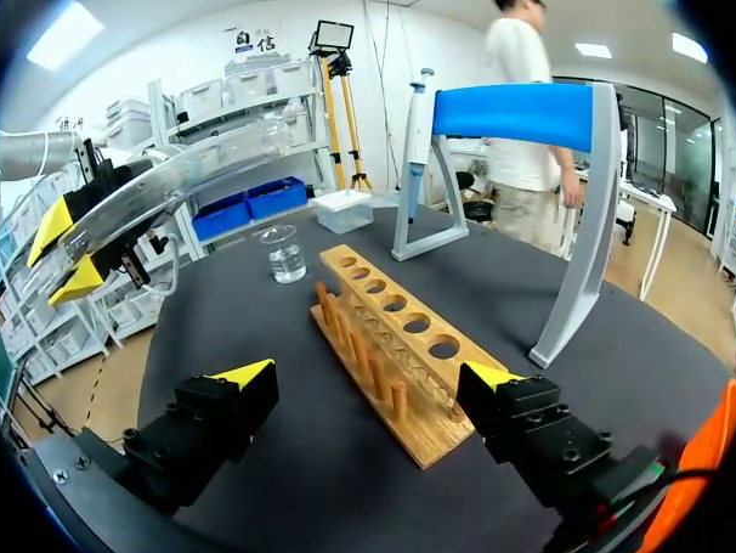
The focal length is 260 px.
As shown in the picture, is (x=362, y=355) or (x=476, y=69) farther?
(x=476, y=69)

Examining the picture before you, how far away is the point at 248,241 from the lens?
0.64m

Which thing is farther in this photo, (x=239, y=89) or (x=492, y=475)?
(x=239, y=89)

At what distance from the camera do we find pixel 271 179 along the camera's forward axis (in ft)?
6.80

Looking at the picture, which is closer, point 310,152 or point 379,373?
point 379,373

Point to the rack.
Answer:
(396,342)

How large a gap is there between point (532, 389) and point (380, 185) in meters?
2.69

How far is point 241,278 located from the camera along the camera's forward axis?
18.46 inches

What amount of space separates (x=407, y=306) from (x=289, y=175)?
7.463ft

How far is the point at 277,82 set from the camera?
1316 millimetres

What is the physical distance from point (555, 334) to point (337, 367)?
0.748 feet

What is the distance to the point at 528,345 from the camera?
235 mm

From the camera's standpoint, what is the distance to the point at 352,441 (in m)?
0.19

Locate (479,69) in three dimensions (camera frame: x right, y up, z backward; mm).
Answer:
(1538, 2860, -2429)

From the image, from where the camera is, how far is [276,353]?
0.957 ft

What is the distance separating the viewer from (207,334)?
33.4 centimetres

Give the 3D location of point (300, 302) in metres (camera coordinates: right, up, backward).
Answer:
(-0.101, -0.038, -0.375)

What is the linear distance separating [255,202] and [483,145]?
188.2cm
